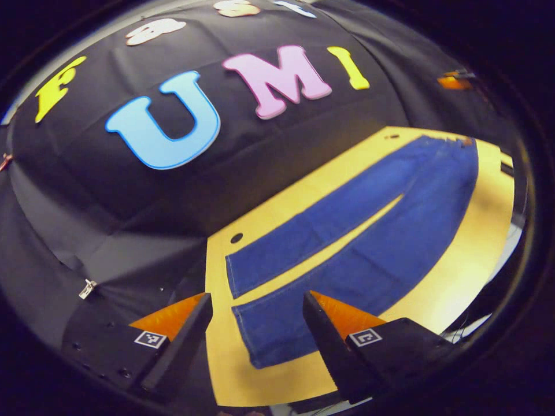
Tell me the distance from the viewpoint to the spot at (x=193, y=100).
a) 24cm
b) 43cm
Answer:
b)
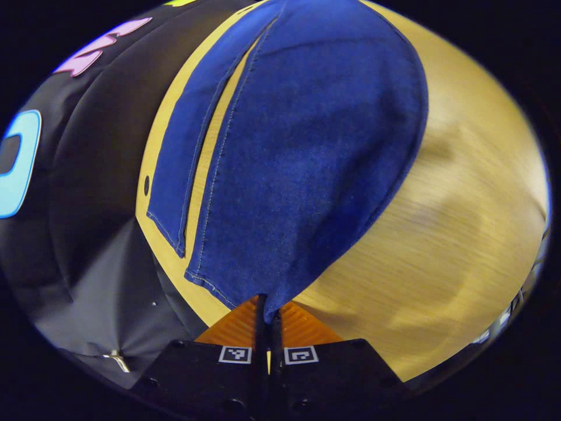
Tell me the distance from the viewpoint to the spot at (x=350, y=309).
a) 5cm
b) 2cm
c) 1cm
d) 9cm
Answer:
d)
